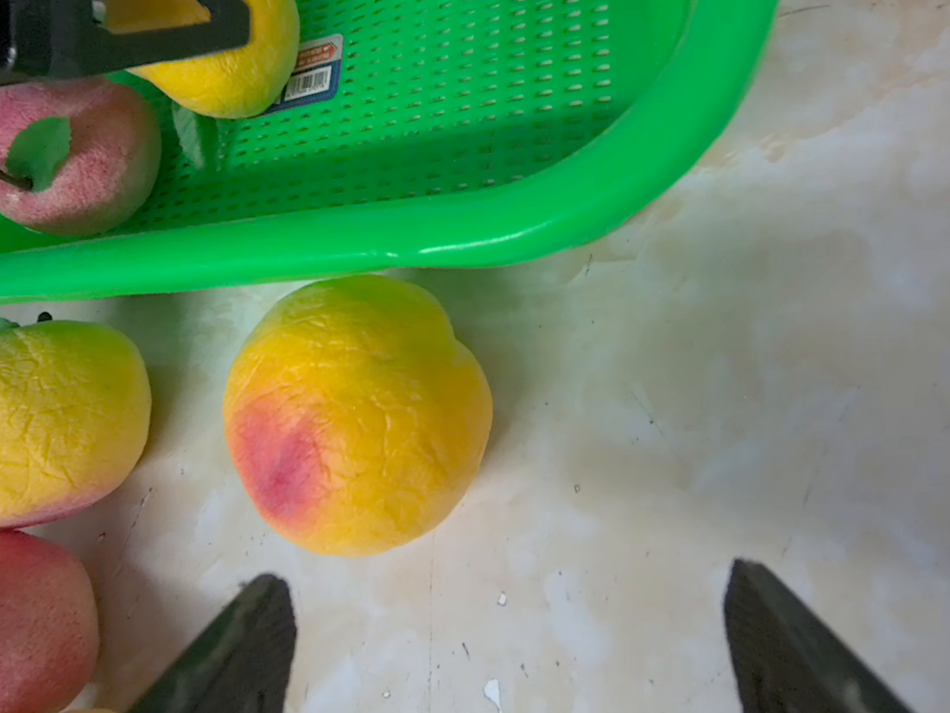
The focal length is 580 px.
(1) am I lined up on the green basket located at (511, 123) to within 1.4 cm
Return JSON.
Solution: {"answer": false}
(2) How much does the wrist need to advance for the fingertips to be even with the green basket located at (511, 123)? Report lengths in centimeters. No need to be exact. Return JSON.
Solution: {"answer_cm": 18}
